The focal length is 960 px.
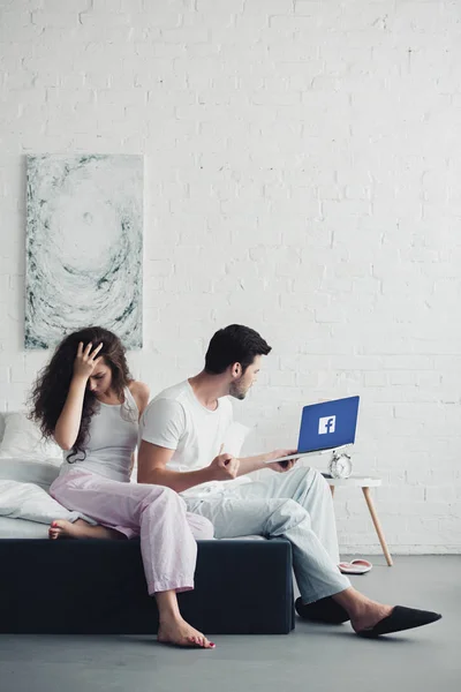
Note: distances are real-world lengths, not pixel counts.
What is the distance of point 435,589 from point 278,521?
51.6 inches

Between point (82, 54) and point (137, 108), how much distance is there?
1.42ft

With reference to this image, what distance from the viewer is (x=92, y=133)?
210 inches

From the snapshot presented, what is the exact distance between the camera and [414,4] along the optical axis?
5.47 m

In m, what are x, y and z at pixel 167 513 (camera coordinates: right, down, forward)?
(-0.19, 0.51, 2.95)

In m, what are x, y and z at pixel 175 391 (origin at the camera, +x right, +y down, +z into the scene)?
(-0.19, 0.16, 3.38)

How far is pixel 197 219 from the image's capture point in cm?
536

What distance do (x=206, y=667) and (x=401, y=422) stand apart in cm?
293

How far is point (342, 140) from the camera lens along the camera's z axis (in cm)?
542

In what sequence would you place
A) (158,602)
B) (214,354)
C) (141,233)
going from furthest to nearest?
1. (141,233)
2. (214,354)
3. (158,602)

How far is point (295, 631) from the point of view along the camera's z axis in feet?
10.2

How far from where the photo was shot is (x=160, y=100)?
5.38 m

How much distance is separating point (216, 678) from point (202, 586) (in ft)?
1.64

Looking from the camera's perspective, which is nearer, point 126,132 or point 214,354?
point 214,354

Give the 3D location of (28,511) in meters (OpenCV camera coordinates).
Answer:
(-0.65, 0.53, 3.08)

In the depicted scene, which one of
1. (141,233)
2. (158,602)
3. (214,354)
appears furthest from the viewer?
(141,233)

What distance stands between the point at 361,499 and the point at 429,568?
66cm

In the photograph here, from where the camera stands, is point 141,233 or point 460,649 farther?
point 141,233

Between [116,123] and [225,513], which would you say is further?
[116,123]

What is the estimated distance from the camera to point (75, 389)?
3328mm

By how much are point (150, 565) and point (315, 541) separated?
0.56m

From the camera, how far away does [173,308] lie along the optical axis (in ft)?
17.5

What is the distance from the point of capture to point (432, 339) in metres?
5.40
